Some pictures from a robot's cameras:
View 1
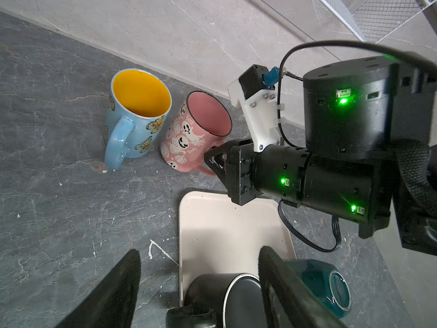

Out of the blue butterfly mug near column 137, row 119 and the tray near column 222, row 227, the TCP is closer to the blue butterfly mug.
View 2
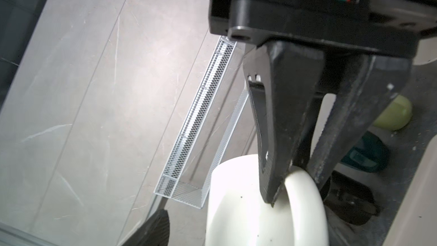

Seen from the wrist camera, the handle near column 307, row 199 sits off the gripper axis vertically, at 0.7 inches up.
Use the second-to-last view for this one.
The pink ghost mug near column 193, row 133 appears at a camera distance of 10.8 inches.
